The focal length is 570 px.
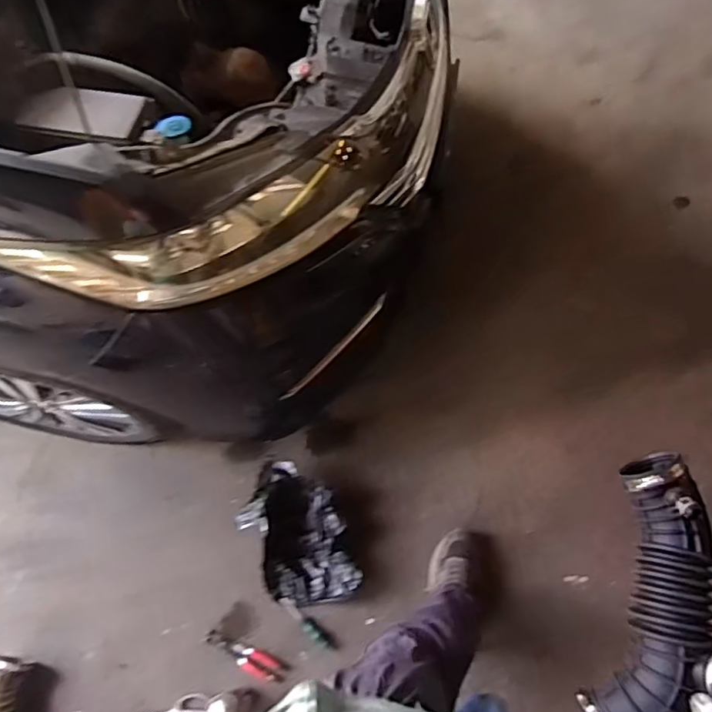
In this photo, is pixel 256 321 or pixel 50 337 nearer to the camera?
pixel 50 337

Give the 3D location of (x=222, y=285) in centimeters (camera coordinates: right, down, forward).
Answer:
(-23.7, -12.6, 103.3)

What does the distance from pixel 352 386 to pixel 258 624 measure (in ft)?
2.129

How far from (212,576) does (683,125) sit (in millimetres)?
2112

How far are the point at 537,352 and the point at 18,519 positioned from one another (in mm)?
1506

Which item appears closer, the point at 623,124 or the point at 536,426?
the point at 536,426

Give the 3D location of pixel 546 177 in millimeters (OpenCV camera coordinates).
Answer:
(750, -702, 2163)

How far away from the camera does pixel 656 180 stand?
1974mm

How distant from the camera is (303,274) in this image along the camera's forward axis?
1.474m

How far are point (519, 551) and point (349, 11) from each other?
53.87 inches

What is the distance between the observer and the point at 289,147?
983 mm

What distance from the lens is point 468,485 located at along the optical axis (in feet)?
5.126

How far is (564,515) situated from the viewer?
4.993 ft

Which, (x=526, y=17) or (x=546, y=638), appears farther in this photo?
(x=526, y=17)

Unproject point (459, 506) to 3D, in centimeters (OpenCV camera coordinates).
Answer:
(28.8, 41.3, 155.2)

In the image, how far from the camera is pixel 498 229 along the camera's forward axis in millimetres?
2249

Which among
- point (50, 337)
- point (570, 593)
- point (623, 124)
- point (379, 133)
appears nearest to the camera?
point (50, 337)

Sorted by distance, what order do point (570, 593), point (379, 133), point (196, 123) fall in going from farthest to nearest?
point (570, 593) > point (379, 133) > point (196, 123)

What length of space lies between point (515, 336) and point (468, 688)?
37.11 inches

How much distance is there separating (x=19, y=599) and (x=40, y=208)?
105.3cm

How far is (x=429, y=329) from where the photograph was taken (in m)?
1.643

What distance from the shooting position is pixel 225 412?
1415 millimetres

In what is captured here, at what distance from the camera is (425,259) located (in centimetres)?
163.4
